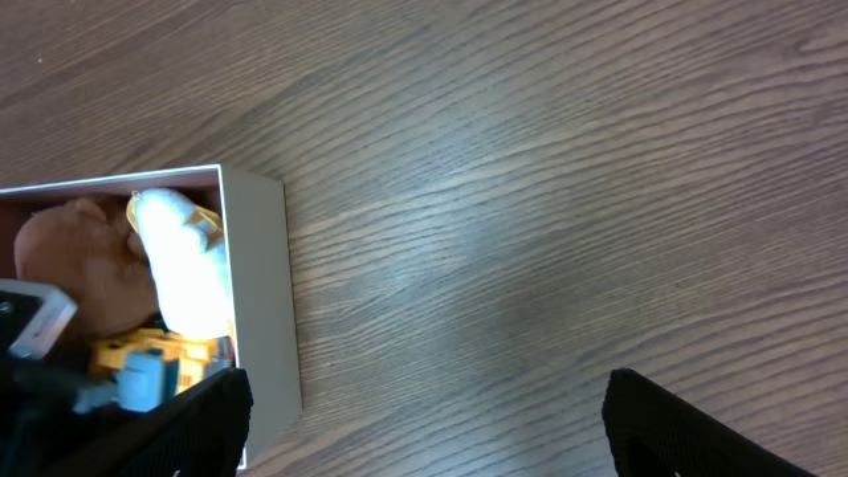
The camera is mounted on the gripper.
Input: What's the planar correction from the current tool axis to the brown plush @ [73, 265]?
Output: Left by 24.3cm; down by 7.0cm
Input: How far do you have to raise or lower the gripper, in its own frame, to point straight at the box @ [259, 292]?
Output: Down by 8.8cm
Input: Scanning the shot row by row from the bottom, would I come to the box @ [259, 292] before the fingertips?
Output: No
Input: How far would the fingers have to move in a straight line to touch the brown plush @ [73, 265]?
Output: 31.5cm
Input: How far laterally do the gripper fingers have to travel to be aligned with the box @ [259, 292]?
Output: Left by 11.4cm
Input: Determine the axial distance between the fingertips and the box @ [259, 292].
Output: 18.4cm
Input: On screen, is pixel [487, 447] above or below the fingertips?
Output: Below
